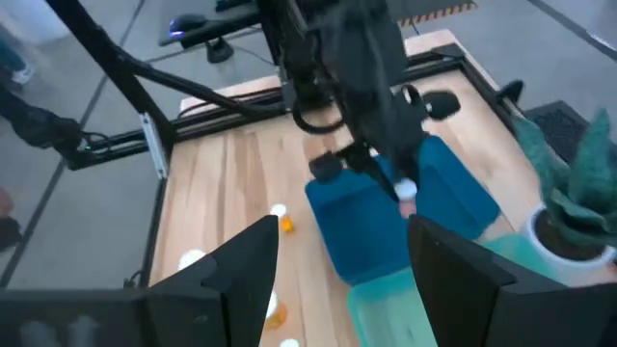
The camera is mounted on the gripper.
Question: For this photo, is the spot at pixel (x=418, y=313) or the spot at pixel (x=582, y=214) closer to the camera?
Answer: The spot at pixel (x=582, y=214) is closest.

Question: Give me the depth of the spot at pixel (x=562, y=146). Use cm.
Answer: It's 87.0 cm away.

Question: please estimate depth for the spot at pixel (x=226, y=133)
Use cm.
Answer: That's 79.3 cm.

